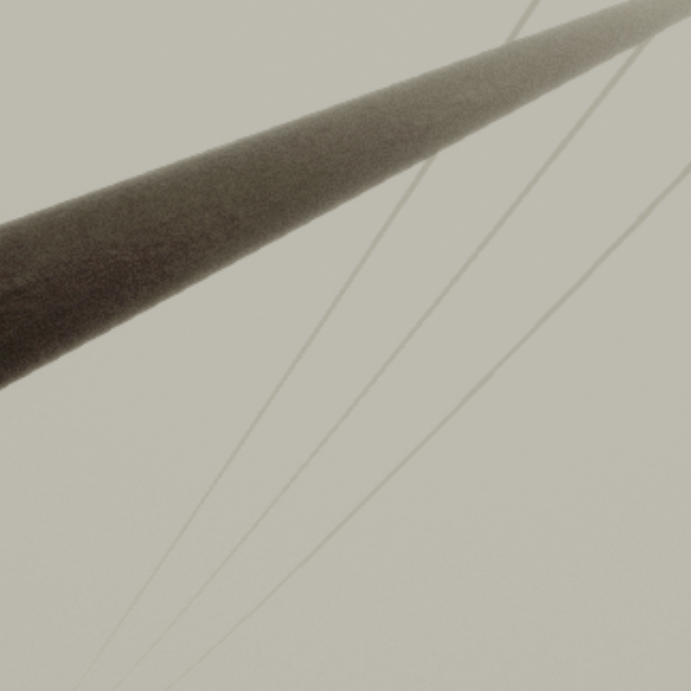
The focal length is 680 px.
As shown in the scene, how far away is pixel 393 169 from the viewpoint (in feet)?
6.69

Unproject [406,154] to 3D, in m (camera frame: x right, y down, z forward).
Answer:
(0.19, -0.55, 2.06)

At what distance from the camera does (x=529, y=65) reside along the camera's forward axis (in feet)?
8.67

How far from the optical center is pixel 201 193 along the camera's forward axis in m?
1.51

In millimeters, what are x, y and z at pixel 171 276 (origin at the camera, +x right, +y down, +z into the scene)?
(-345, -135, 1450)

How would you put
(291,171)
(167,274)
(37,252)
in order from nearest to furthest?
(37,252), (167,274), (291,171)

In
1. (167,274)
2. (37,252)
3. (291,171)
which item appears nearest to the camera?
(37,252)

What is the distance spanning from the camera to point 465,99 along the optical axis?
228cm

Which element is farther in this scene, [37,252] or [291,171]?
[291,171]

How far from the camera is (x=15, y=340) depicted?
1.20 meters

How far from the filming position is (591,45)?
3097mm

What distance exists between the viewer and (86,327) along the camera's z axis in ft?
4.33

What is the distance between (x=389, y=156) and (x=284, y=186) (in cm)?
44

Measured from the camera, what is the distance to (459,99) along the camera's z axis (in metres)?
2.26

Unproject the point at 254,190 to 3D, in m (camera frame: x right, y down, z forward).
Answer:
(-0.19, -0.34, 1.60)

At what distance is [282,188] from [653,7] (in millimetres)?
3189

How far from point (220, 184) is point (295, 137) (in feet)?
0.98

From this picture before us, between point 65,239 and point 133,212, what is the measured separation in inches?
6.0

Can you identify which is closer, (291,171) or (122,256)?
(122,256)

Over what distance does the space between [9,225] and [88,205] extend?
0.46 ft

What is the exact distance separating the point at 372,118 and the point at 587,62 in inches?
65.9

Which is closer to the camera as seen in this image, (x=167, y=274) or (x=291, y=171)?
(x=167, y=274)

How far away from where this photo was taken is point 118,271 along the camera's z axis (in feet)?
4.40
